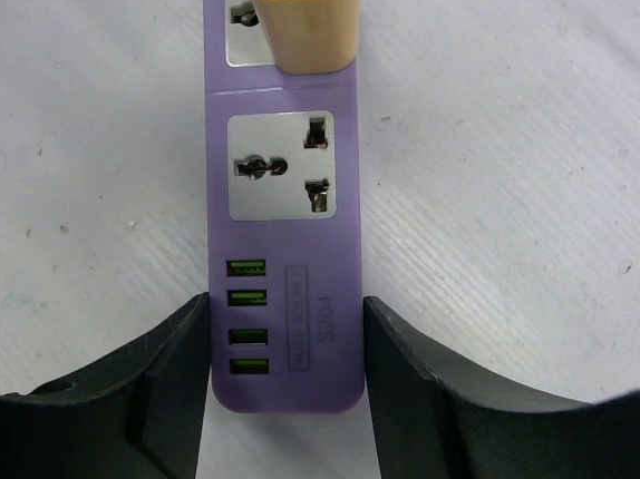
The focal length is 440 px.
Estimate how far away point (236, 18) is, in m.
0.140
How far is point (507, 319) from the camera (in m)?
0.159
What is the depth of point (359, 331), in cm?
13.5
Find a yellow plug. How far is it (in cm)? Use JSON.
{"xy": [309, 18], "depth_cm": 10.7}
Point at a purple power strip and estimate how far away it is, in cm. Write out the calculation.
Position in the image: (311, 313)
Edge pixels: (207, 197), (359, 194)
Size in pixels = sqrt((359 - 207)**2 + (197 - 194)**2) = 152 px
Real size ~ 4.8 cm
Depth = focal length * real size / size in pixels = 440 * 4.8 / 152 = 13.9 cm
